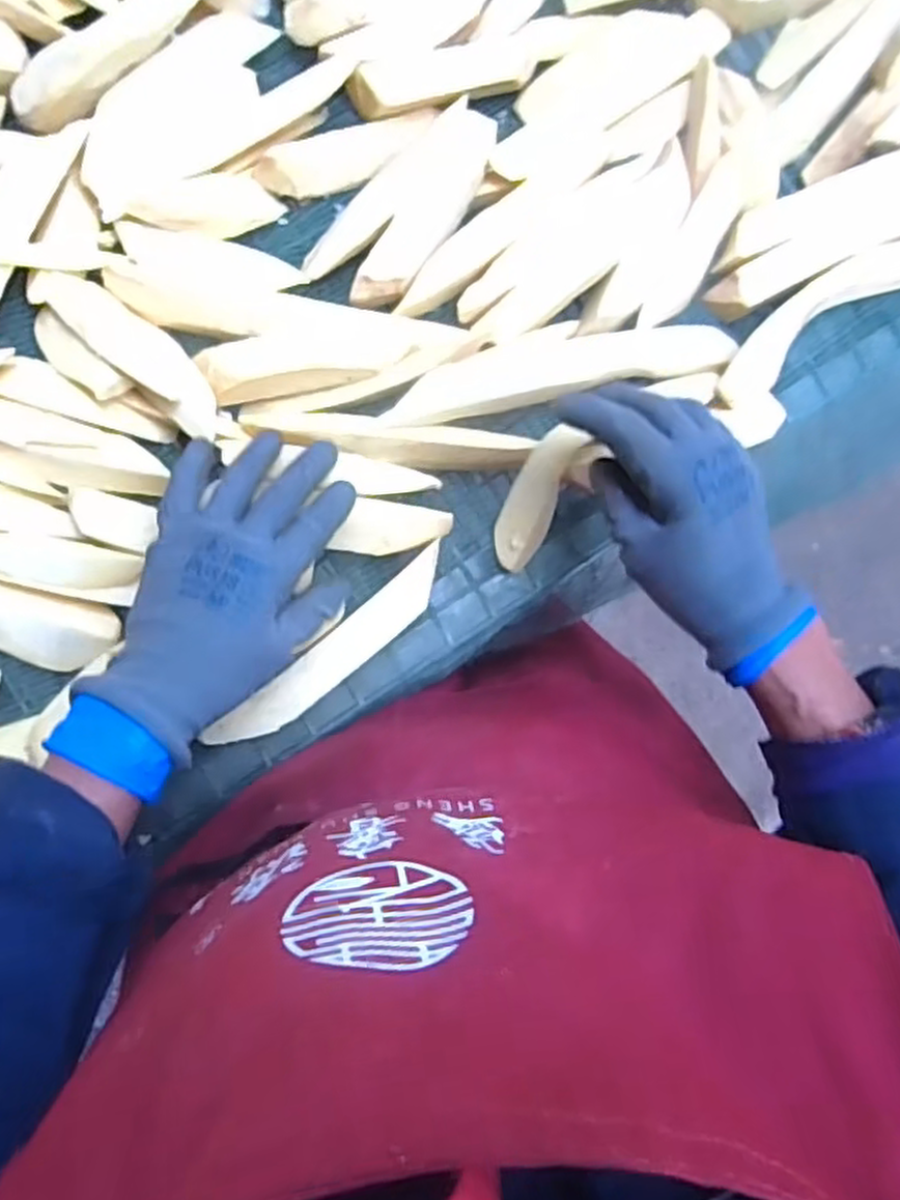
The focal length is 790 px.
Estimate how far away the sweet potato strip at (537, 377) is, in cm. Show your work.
Endpoints: (381, 414), (735, 341)
Actual span ~ 23.0 cm
Apparent span = sqrt((735 - 381)**2 + (414 - 341)**2) = 361 px
Depth = focal length * actual span / apparent span = 790 * 23.0 / 361 = 50.3 cm
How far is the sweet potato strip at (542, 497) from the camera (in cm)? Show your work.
Endpoints: (571, 427), (500, 567)
Actual span ~ 9.8 cm
Apparent span = sqrt((571 - 500)**2 + (567 - 427)**2) = 157 px
Depth = focal length * actual span / apparent span = 790 * 9.8 / 157 = 49.3 cm
